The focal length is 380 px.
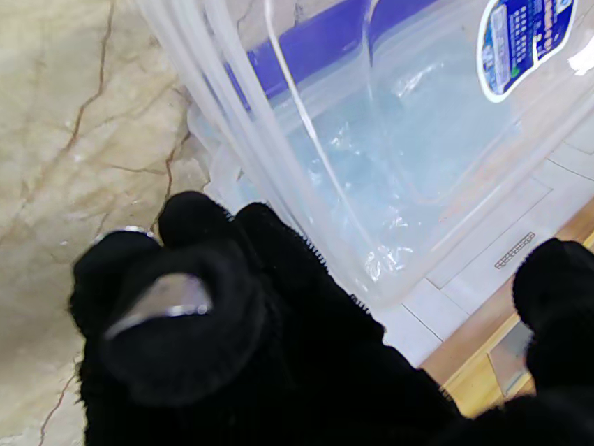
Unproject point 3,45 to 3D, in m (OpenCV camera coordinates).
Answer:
(-0.114, -0.069, 0.158)

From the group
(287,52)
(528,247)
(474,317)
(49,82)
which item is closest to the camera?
(49,82)

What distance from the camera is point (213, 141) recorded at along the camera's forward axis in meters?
0.237

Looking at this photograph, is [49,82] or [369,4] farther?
[369,4]

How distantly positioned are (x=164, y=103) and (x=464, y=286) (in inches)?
16.40

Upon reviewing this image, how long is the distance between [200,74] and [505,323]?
42.2 cm

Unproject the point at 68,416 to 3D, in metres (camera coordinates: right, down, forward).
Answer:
(-0.180, 0.153, 0.311)

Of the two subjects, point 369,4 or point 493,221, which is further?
point 493,221

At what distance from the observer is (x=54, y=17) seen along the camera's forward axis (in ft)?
0.530

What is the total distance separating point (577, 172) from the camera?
56.6cm

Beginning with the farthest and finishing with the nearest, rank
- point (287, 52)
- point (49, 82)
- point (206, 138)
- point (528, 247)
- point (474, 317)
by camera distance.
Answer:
1. point (528, 247)
2. point (474, 317)
3. point (206, 138)
4. point (287, 52)
5. point (49, 82)

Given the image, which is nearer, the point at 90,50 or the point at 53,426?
the point at 90,50

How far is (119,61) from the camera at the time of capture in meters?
0.184

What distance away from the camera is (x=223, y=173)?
0.254 metres

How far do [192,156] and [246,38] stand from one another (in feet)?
0.241

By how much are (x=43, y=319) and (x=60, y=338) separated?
0.075 ft

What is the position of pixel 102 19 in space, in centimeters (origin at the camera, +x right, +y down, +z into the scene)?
(-8.3, -8.7, 17.1)

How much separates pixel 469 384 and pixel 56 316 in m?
0.387

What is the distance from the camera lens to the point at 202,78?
8.26 inches

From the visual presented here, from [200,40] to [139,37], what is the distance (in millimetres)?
29

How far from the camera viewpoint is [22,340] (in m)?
0.243

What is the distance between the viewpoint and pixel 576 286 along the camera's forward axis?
2.96 inches

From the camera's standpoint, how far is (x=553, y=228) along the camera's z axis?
507 mm
